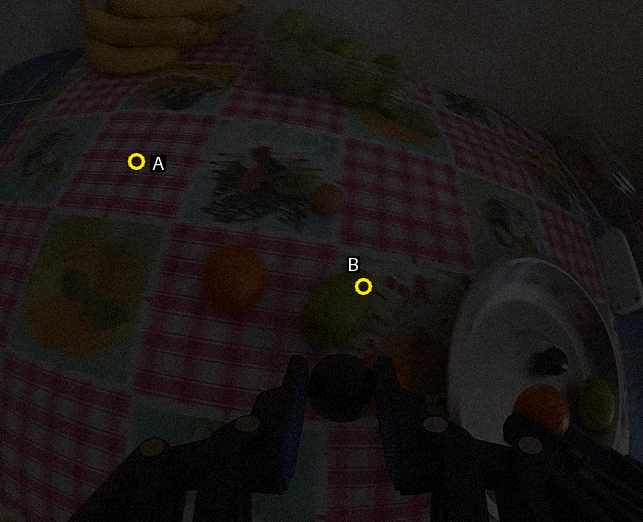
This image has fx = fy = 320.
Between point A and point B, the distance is 8.7in.
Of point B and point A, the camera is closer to point B.
